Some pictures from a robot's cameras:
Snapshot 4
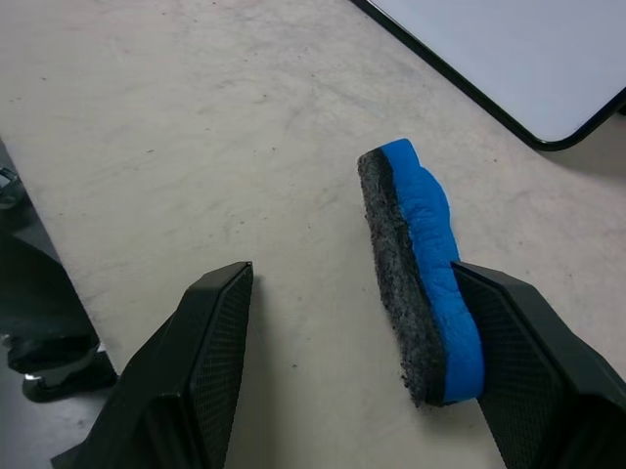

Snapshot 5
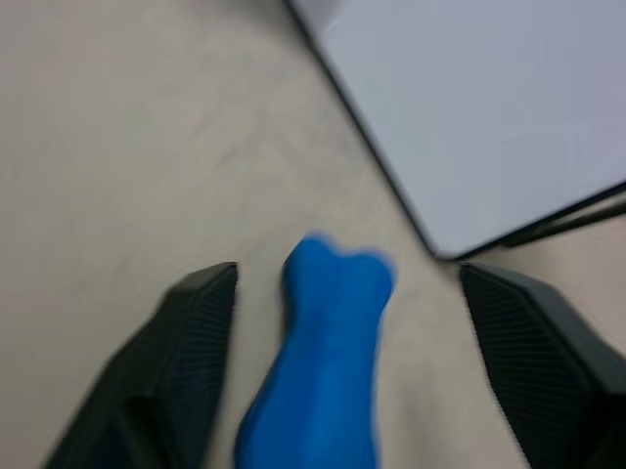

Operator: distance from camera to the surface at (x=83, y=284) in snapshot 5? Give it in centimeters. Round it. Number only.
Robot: 10
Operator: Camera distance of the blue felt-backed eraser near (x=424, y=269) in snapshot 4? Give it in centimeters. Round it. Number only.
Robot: 9
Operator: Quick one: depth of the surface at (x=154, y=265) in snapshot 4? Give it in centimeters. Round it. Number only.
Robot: 11
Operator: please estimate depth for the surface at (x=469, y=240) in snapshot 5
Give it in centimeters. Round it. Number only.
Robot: 19
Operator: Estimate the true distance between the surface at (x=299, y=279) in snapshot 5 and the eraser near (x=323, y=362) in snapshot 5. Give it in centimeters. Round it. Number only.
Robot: 3
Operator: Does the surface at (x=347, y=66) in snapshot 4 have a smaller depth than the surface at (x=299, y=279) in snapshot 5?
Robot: No
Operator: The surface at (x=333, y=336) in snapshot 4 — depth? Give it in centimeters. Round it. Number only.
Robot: 10
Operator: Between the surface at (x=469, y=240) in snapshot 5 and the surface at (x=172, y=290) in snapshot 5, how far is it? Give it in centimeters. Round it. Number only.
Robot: 15
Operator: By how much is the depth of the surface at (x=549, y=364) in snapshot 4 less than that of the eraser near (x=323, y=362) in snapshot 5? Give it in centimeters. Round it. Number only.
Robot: 5
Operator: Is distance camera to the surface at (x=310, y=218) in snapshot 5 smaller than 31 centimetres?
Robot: Yes
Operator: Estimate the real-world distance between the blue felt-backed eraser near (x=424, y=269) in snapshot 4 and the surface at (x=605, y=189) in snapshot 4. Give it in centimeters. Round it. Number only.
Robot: 13
